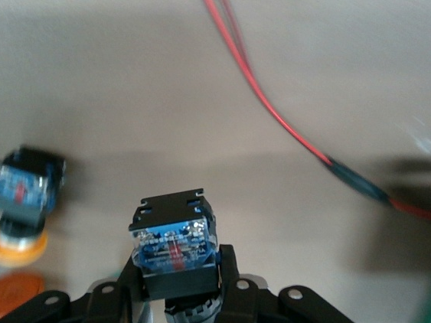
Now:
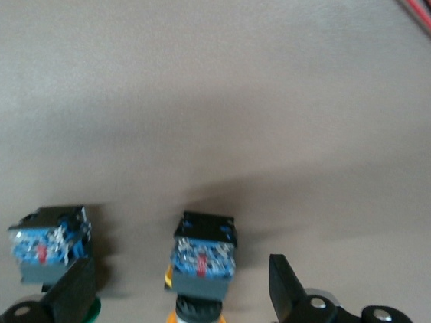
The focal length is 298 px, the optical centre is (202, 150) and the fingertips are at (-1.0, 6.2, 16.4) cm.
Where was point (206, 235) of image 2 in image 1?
[28, 167]
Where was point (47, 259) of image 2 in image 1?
out of view
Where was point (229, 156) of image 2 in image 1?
[64, 106]
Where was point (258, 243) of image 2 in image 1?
[84, 183]
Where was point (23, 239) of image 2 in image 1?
out of view
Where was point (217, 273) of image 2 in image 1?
[32, 199]
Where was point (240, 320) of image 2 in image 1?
[64, 241]
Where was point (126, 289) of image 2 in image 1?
out of view
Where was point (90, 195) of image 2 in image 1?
out of view
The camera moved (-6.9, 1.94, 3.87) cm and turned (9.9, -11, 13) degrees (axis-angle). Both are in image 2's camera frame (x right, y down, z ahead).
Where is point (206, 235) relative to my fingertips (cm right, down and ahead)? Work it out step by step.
Same point in image 1: (28, 167)
Lens distortion: small
With the camera's turn undone = (28, 167) rotated by (-9.9, 11, -13) degrees = (106, 247)
Shift in x = 106 - 206 = -100 px
Pixels from centre = 106 - 202 = -96 px
Depth = (focal length * move right - pixels from centre * move ahead) / shift = (298 * (-6.9) - (-96) * 3.87) / (-100) = (-2056.2 - (-371.52)) / (-100) = -1684.68 / (-100) = 16.8 cm
Right of the camera = (x - centre x) * depth / focal length = (206 - 202) * 16.8 / 298 = 0.2 cm
Down from the camera = (y - centre y) * depth / focal length = (235 - 150) * 16.8 / 298 = 4.8 cm
Offset = (right, down, depth) - fingertips = (0.2, 4.8, 16.8) - (-1.0, 6.2, 16.4) = (1.2, -1.4, 0.4) cm
Between the fingers? maybe
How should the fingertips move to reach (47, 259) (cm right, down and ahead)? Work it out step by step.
Same point in image 1: out of view, so can't triangulate
Estimated depth ≈ 17.6 cm
Right of the camera ≈ -9.3 cm
Down from the camera ≈ 6.6 cm
Offset = (right, down, depth) - fingertips = (-9.3, 6.6, 17.6) - (-1.0, 6.2, 16.4) = (-8.3, 0.4, 1.2) cm
Between the fingers? no
